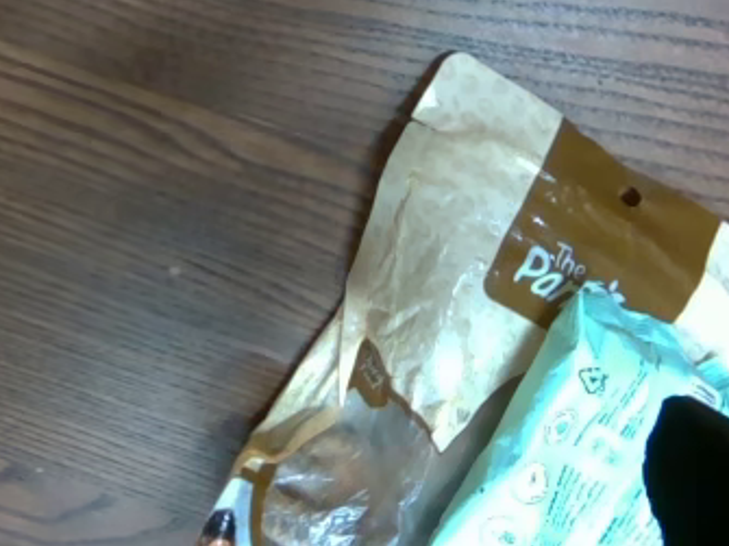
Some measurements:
To line the gripper up with the shiny crinkled plastic wrapper @ (514, 218), it needs to move 0.067 meters to the right.
Measured against the claw, the teal-and-white plastic packet @ (549, 505) lies right.
The forward distance from the fingertips along the tool axis to the teal-and-white plastic packet @ (549, 505) is 0.078 meters.
